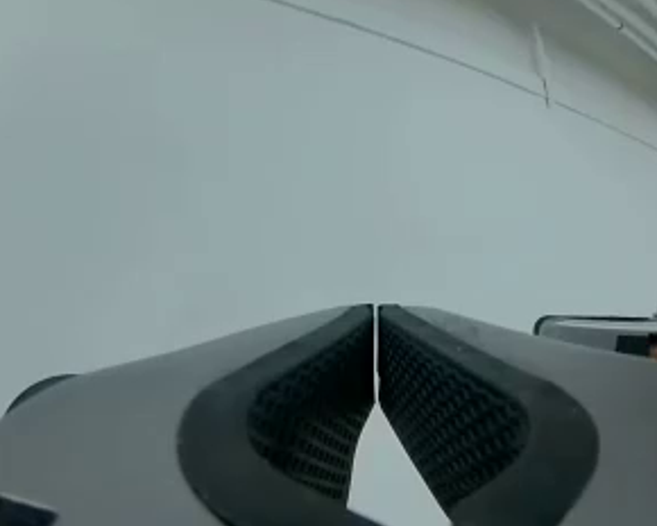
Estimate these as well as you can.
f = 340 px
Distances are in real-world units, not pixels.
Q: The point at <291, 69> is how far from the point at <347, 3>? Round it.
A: roughly 48 cm
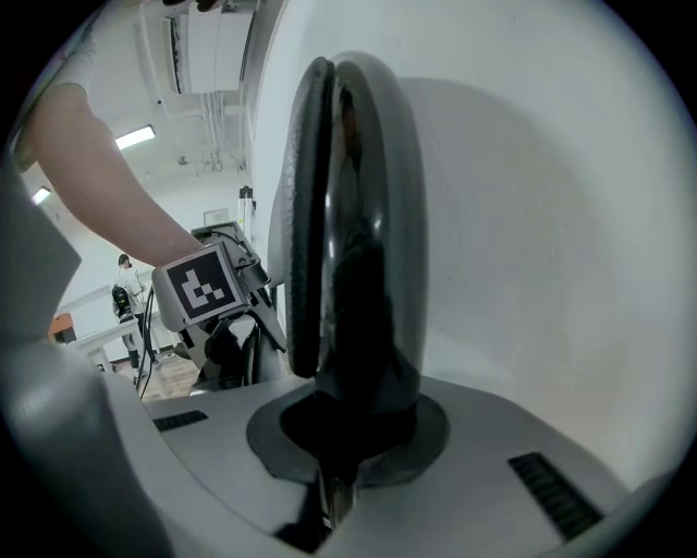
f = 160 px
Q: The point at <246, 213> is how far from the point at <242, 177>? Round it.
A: roughly 166 cm
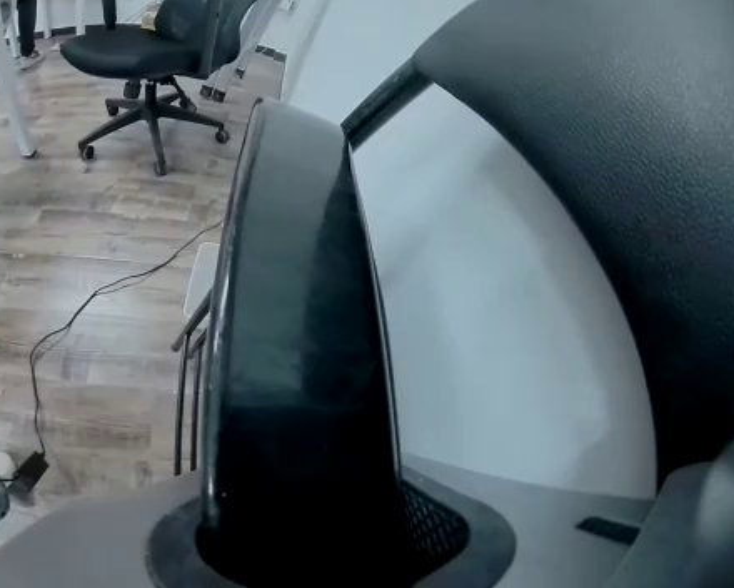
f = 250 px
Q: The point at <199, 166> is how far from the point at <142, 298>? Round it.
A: roughly 68 cm
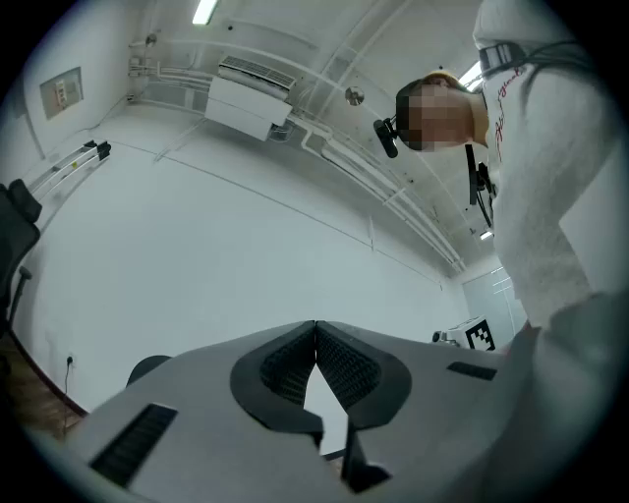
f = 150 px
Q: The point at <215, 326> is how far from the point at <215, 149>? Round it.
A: roughly 174 cm
